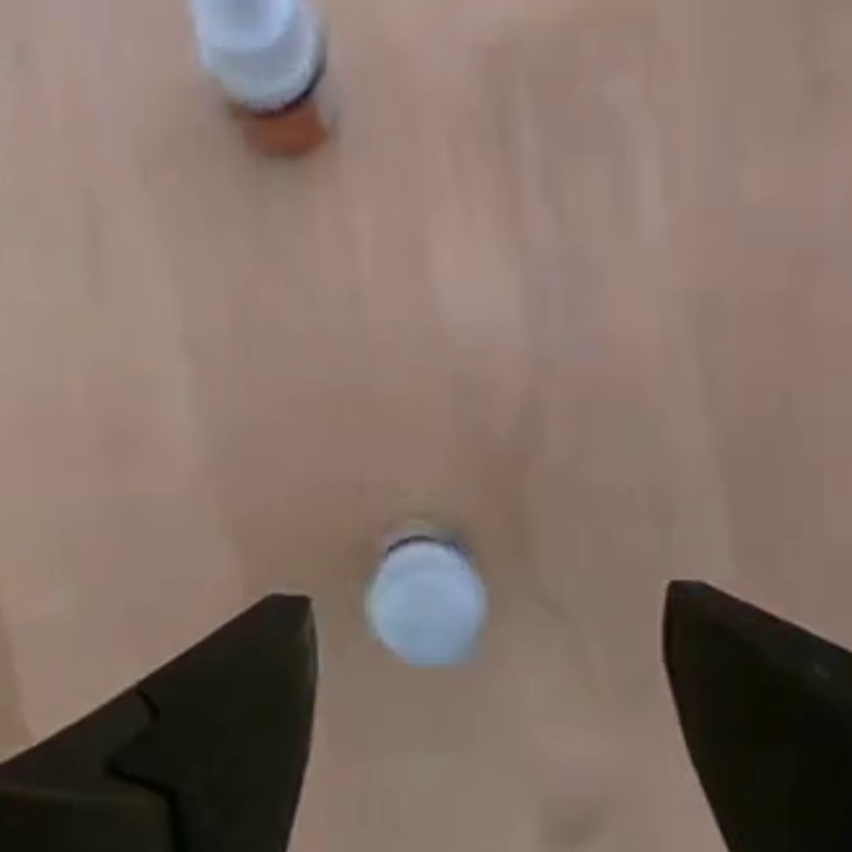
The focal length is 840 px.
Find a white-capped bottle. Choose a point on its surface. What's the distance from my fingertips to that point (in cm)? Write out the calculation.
Where the fingertips would meet: pixel (494, 613), depth ≈ 10.9 cm
White-capped bottle: pixel (423, 596), depth ≈ 12.0 cm
Ahead = object depth - fingertip depth = 12.0 - 10.9 = 1.1 cm
Right of the fingertips ≈ -0.9 cm
Down from the fingertips ≈ 0.0 cm
Total distance = sqrt(ahead^2 + right^2 + down^2) = sqrt(1.1^2 + (-0.9)^2 + 0.0^2) = 1.4 cm
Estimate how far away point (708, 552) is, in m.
0.158
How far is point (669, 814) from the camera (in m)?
0.162
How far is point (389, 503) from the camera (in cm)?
15.7
